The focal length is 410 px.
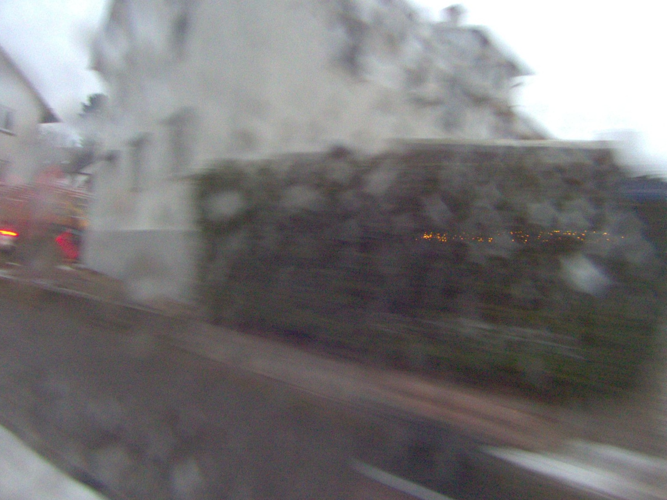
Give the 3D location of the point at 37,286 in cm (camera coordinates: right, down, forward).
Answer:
(-511, 60, 714)

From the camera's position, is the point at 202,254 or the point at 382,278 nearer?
the point at 382,278

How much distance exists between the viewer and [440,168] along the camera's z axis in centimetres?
377

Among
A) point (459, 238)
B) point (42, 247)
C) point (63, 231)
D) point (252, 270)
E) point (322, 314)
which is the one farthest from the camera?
point (63, 231)

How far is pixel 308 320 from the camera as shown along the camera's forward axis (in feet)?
14.3

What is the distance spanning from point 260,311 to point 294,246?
85 cm

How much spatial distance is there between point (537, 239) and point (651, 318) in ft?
4.69

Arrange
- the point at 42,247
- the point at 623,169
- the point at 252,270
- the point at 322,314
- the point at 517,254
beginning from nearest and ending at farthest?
the point at 623,169
the point at 517,254
the point at 322,314
the point at 252,270
the point at 42,247

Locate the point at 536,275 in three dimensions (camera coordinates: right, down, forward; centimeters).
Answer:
(184, 22, 371)

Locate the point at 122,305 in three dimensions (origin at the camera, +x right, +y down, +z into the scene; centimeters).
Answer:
(-320, 81, 625)

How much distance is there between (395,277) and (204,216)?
2.64 m

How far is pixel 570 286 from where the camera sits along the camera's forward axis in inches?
128

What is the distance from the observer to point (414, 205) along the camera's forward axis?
406 cm

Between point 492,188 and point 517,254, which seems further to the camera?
point 517,254

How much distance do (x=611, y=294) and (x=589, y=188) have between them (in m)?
0.85

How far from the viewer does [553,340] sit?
354 centimetres

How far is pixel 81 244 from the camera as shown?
40.6ft

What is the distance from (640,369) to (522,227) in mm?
1507

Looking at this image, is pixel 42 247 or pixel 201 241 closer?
pixel 201 241

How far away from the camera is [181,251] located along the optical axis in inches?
287

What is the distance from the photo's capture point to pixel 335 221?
4.33 metres

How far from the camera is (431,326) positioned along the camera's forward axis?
3850 millimetres

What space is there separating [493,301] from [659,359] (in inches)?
67.1
